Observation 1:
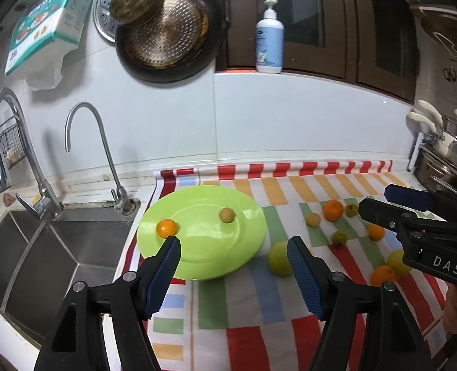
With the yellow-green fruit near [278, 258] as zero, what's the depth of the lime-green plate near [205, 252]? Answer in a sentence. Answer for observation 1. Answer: The depth of the lime-green plate near [205, 252] exceeds that of the yellow-green fruit near [278, 258] by 0.050 m.
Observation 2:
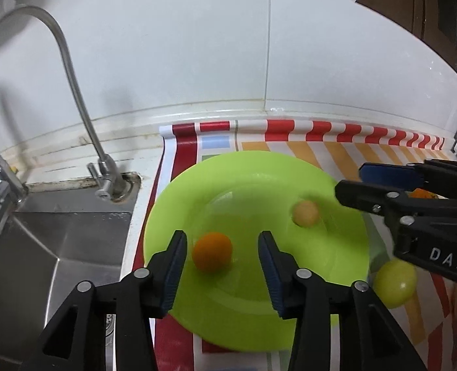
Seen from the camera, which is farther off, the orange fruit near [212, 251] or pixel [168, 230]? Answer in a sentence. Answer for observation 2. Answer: Of the orange fruit near [212, 251] and pixel [168, 230], the more distant from the viewpoint is pixel [168, 230].
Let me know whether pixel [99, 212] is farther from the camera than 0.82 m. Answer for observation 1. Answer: no
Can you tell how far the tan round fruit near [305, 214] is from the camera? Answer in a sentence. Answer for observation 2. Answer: The tan round fruit near [305, 214] appears at a camera distance of 0.183 m.
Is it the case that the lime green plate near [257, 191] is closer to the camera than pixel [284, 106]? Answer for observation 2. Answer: yes
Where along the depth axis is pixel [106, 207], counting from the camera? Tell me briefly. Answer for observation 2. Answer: Looking through the camera, pixel [106, 207] is about 0.239 m away.
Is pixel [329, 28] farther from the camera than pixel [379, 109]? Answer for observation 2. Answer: no
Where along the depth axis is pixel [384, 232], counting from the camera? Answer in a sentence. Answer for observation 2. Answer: Seen from the camera, pixel [384, 232] lies at a depth of 0.186 m.
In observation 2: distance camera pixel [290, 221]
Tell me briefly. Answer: The distance from the camera to pixel [290, 221] is 0.200 m.
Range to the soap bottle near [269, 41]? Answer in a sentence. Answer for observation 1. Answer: The camera is separated from the soap bottle near [269, 41] by 0.316 m.
